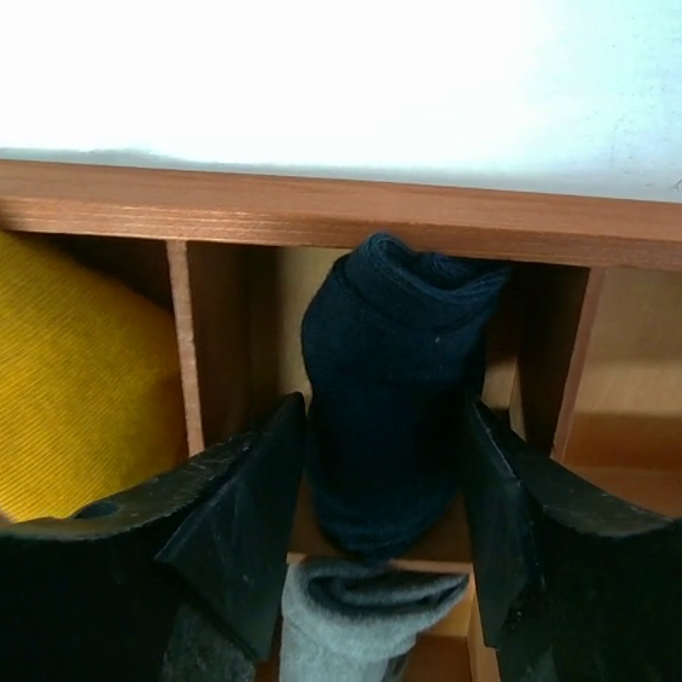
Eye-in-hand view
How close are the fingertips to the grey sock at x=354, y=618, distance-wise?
0.053 metres
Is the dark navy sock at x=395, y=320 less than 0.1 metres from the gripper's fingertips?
Yes
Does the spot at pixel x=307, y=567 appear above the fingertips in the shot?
No
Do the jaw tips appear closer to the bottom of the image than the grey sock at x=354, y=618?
No
